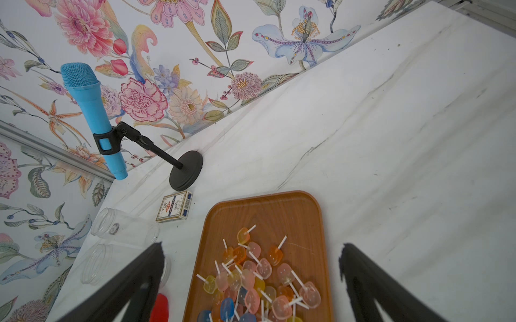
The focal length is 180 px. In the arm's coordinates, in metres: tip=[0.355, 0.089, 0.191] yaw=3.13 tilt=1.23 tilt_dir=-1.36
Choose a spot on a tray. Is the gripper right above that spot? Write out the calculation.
Tray: pixel (283, 213)
Going straight down, the gripper lands at: (331, 290)
Error right in the image: about -0.049 m
Error up in the image: about 0.095 m
Image right, in the arm's axes = (cos(yaw), sin(yaw)) = (cos(3.13), sin(3.13)) = (-1.000, 0.012)
Image up, in the arm's axes = (-sin(yaw), cos(yaw)) = (-0.012, -1.000)
Move = error right * image right + error up * image up = -0.049 * (-1.000, 0.012) + 0.095 * (-0.012, -1.000) = (0.048, -0.096) m
Goal = tip + move = (0.355, 0.089) + (0.048, -0.096) = (0.403, -0.007) m
Length of the move = sqrt(0.048^2 + (-0.096)^2) = 0.107 m
Lined up (within 0.02 m)? 0.107 >= 0.02, so no
